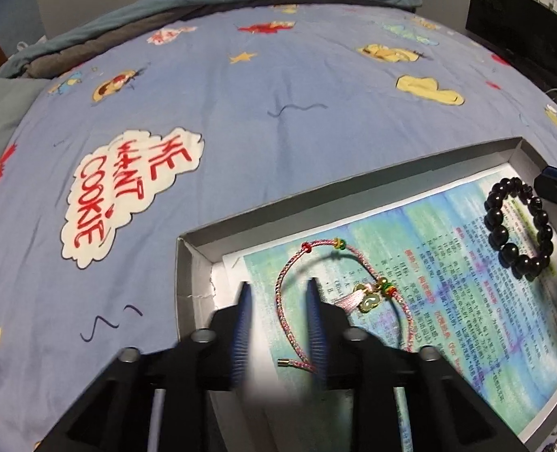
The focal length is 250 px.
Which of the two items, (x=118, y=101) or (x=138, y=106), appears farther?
(x=118, y=101)

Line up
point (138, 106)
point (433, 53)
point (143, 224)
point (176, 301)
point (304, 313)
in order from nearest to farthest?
1. point (176, 301)
2. point (304, 313)
3. point (143, 224)
4. point (138, 106)
5. point (433, 53)

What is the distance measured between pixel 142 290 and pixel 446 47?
0.721 meters

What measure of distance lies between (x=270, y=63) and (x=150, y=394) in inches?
14.40

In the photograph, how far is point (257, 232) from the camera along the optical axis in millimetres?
133

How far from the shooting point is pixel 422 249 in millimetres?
133

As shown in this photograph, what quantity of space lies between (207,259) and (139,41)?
75.9cm

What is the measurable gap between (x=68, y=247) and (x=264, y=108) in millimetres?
221

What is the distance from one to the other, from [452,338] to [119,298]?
201 millimetres

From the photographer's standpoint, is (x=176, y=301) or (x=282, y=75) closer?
(x=176, y=301)

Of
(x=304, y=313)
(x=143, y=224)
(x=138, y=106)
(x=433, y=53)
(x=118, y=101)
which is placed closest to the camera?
(x=304, y=313)

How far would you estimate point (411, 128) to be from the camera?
196mm

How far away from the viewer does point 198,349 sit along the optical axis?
7.3 cm

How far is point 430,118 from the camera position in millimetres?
205

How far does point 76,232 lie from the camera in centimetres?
16.0

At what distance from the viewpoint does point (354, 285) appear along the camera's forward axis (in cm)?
12.7

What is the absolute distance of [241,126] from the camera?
21.1 cm

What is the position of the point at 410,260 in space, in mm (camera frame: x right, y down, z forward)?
(77, 20, 131)

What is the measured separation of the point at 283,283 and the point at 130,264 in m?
0.102

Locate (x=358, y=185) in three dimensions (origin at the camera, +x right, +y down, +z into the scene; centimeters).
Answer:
(4.3, -2.2, 12.9)

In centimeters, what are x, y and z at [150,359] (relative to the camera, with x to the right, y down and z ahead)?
(-4.5, 4.7, 7.0)

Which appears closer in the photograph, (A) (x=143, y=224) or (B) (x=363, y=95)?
(A) (x=143, y=224)

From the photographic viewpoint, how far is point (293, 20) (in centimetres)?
46.0
